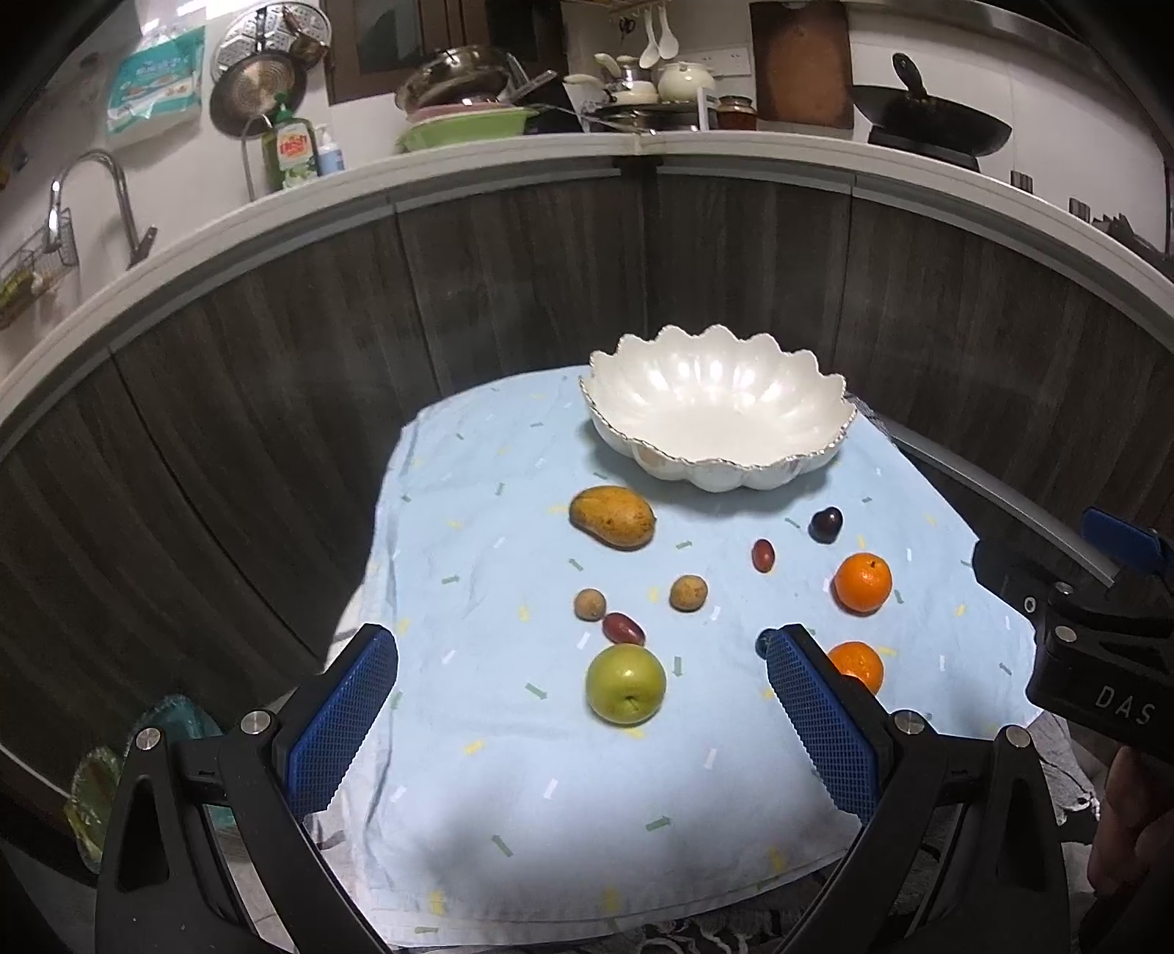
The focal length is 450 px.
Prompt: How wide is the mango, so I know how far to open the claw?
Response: Approx. 1.9 inches

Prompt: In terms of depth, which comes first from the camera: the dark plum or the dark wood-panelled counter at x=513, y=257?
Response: The dark plum

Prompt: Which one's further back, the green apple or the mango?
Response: The mango

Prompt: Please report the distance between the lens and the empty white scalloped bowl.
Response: Approx. 19.3 inches

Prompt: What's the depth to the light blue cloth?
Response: Approx. 9.1 inches

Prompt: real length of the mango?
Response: Approx. 2.9 inches

